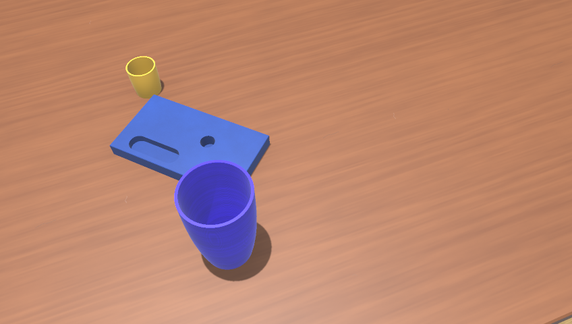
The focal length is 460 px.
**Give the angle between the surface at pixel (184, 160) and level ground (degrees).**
0°

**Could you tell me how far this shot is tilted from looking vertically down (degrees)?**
36°

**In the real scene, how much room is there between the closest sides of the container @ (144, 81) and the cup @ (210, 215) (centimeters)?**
18.8 centimetres

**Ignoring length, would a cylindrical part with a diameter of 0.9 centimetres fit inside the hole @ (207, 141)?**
yes

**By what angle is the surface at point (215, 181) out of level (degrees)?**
88°

